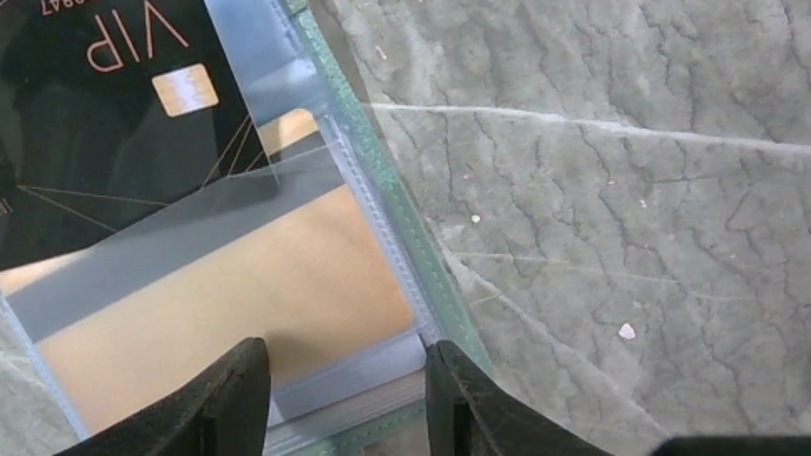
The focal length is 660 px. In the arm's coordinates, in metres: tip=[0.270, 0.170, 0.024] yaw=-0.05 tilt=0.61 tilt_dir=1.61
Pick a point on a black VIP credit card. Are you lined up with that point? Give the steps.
Black VIP credit card: at (89, 79)
Going straight down, the gripper lands at: (358, 344)
Error right in the image ≈ -0.052 m
Error up in the image ≈ 0.058 m
Image right, in the arm's axes = (cos(yaw), sin(yaw)) = (cos(-0.05), sin(-0.05)) = (0.999, -0.050)
Image up, in the arm's axes = (-sin(yaw), cos(yaw)) = (0.050, 0.999)
Move = error right * image right + error up * image up = -0.052 * (0.999, -0.050) + 0.058 * (0.050, 0.999) = (-0.049, 0.061) m
Goal = tip + move = (0.270, 0.170) + (-0.049, 0.061) = (0.221, 0.231) m
Distance to move = sqrt((-0.049)^2 + 0.061^2) = 0.078 m
Lined up (within 0.02 m)? 0.078 >= 0.02, so no
